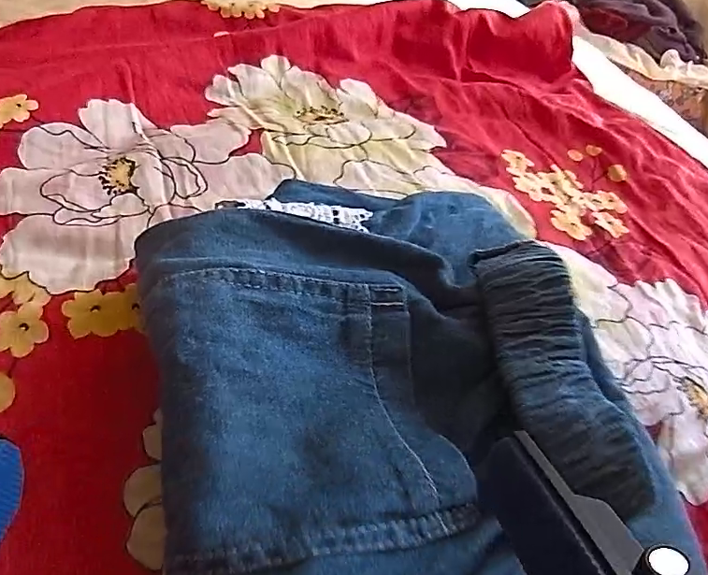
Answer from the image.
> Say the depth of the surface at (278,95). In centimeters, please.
Roughly 38 cm from the viewpoint.
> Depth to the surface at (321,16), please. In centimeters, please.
Somewhere near 44 cm.
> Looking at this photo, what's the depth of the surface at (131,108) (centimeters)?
The camera is 33 cm from the surface at (131,108).
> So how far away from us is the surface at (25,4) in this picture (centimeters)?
Roughly 56 cm.
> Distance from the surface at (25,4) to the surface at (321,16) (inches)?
Roughly 16 in.
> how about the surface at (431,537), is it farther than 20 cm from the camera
no
